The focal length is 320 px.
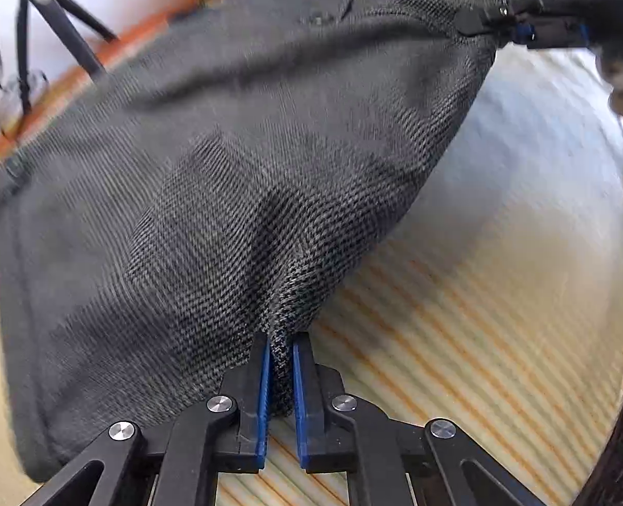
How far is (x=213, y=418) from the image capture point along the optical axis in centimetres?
6.6

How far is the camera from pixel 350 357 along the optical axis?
142 mm

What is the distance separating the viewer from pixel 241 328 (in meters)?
0.117

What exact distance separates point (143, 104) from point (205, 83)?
4.5cm

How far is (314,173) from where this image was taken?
5.08 inches

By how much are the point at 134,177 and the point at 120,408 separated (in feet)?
0.397

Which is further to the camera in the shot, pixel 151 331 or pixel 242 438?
pixel 151 331

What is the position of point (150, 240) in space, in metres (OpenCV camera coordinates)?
(-0.073, -0.006, 0.131)

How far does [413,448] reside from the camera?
0.205 feet

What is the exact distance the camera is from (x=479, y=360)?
0.461 ft

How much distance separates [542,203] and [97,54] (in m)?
0.494

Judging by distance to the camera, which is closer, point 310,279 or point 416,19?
point 310,279

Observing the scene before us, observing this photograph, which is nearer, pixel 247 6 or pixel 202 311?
pixel 202 311

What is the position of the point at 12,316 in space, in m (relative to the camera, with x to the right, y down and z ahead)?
(-0.170, 0.036, 0.118)

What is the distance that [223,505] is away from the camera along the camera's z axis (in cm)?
11.0

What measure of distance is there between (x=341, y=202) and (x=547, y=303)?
146mm

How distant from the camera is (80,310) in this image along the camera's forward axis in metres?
0.116

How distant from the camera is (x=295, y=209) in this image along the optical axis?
0.122 m

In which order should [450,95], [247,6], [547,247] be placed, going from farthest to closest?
[247,6] > [547,247] > [450,95]

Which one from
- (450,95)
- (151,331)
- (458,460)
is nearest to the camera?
(458,460)

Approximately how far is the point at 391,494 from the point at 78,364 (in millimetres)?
136

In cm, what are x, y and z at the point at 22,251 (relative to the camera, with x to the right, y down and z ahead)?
(-17.9, -0.3, 13.7)

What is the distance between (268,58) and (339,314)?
0.166 metres
